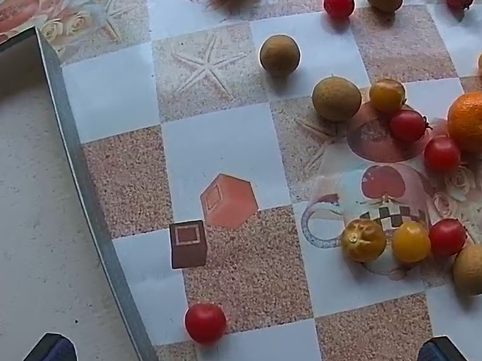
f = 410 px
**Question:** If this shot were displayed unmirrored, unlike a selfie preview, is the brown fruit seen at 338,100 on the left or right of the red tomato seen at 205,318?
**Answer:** right

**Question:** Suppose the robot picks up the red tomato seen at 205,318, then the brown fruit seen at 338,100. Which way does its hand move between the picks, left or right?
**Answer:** right

